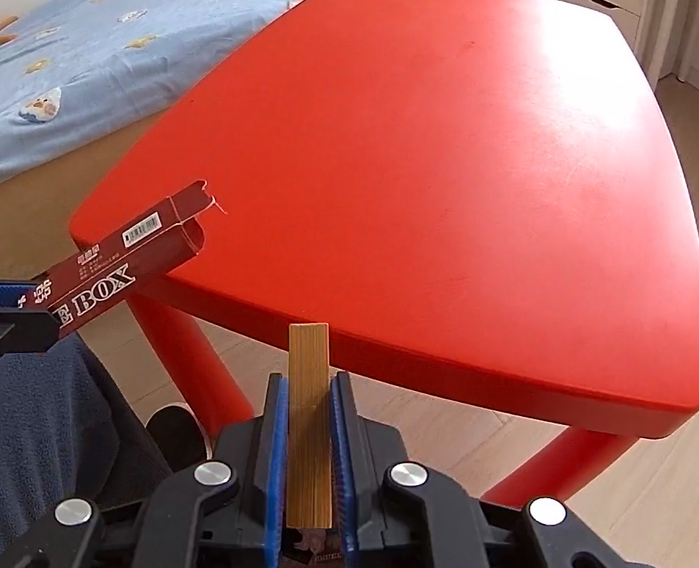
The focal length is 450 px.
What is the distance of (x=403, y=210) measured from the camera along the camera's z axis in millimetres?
321

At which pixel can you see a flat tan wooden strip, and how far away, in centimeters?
(309,409), 12.1 centimeters

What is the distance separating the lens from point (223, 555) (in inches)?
2.55

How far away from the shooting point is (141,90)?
668 mm

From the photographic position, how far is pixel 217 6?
85.1 centimetres

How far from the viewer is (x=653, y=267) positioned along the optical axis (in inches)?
10.87

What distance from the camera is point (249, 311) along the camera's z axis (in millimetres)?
282

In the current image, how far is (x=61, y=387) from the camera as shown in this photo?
26.0 cm

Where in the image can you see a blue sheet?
(68,51)

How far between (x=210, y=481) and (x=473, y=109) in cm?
41.1

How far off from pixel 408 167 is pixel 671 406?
261 millimetres

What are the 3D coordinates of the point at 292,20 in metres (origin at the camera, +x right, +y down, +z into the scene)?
(-0.075, -0.380, 0.573)

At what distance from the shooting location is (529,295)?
0.270 meters

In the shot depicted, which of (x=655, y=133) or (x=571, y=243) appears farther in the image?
(x=655, y=133)

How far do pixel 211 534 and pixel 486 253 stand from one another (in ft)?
0.857

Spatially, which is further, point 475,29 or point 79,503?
point 475,29

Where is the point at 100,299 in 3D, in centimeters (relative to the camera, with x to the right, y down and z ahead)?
(-9.5, 0.6, 15.4)

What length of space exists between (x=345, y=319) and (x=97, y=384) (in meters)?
0.205
